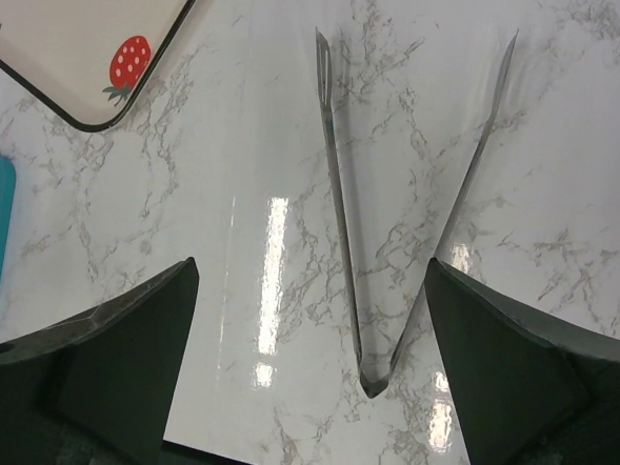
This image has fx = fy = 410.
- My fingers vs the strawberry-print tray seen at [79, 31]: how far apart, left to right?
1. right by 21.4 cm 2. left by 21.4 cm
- 2
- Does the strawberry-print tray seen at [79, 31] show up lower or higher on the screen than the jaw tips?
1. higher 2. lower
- 1
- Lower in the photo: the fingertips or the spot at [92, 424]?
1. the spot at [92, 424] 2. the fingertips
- 1
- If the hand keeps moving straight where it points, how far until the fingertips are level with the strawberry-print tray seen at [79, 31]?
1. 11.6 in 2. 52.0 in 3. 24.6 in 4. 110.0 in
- 1
